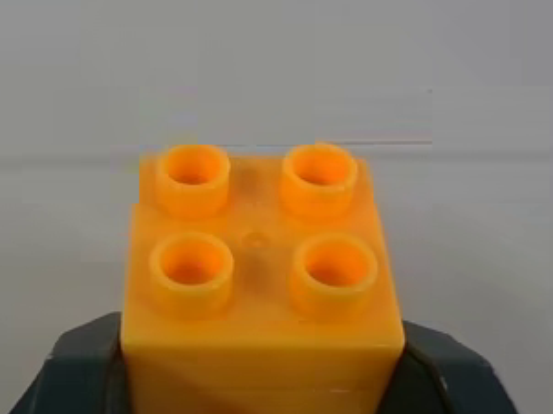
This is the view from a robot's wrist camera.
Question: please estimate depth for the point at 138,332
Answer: 7.8 centimetres

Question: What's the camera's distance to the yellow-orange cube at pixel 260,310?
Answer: 8.2 centimetres

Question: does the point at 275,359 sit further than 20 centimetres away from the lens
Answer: No

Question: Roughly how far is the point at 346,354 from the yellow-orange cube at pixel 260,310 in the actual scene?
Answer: 1.1 centimetres

